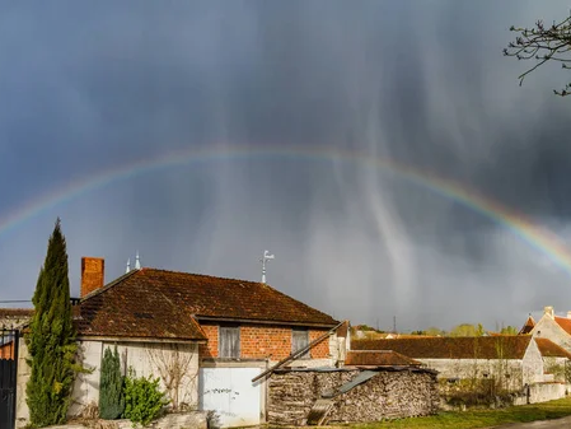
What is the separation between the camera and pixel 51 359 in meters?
19.3

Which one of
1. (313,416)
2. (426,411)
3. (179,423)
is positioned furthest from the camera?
(426,411)

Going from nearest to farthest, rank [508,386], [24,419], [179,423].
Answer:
[24,419] → [179,423] → [508,386]

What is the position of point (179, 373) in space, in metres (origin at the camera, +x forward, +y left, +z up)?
(23.96, 3.82, -5.76)

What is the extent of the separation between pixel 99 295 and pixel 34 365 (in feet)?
17.9

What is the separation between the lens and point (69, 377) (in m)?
19.7

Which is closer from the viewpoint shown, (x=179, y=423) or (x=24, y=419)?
(x=24, y=419)

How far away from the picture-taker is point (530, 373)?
58.2m

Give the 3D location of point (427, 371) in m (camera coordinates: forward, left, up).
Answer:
(32.01, -6.93, -7.62)

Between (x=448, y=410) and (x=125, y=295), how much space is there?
1907 cm

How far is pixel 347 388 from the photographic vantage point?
1071 inches

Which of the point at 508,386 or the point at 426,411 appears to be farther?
the point at 508,386

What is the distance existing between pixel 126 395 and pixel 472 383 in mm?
28107

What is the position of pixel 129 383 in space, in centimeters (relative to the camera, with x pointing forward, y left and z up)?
(2137, 504, -546)

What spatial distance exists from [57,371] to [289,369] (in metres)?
11.2

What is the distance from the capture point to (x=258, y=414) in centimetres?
2755

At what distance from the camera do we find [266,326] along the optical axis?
2910 cm

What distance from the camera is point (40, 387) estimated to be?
18.8 meters

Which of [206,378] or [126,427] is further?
[206,378]

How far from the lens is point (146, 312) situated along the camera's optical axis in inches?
969

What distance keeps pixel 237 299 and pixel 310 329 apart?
159 inches

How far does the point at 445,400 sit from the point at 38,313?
23.8 m

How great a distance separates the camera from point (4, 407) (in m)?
17.8
